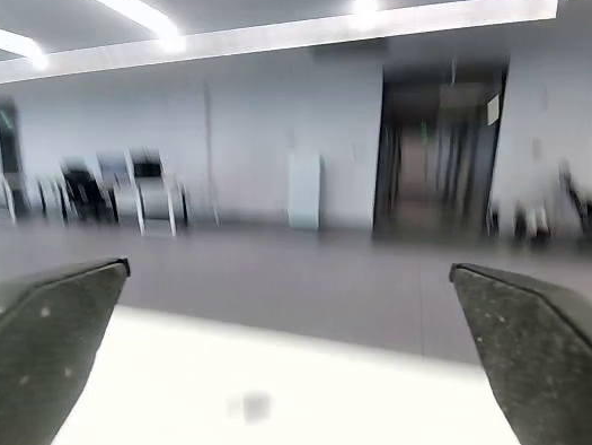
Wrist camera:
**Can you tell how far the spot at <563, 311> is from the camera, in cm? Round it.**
about 6 cm

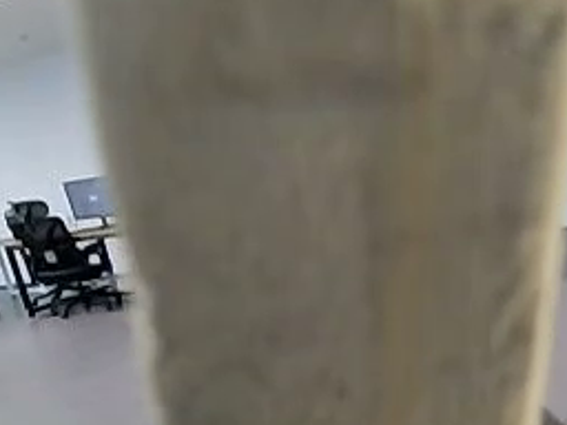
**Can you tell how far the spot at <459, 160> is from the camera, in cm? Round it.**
about 5 cm

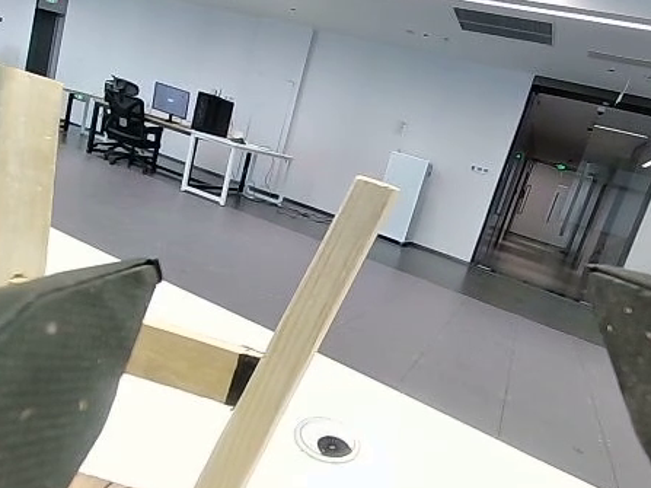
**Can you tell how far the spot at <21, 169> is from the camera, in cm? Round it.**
about 20 cm

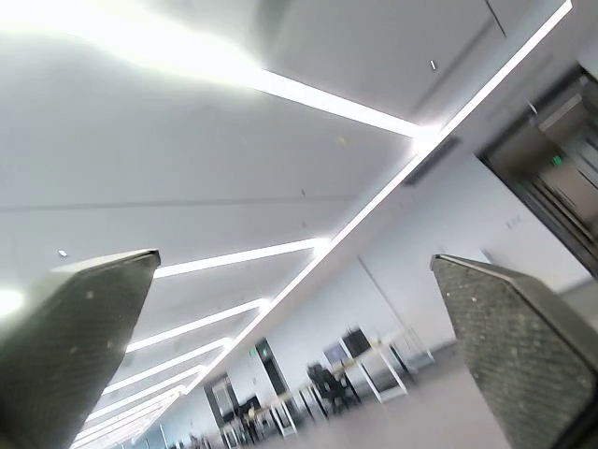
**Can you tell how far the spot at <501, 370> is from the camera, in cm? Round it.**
about 7 cm

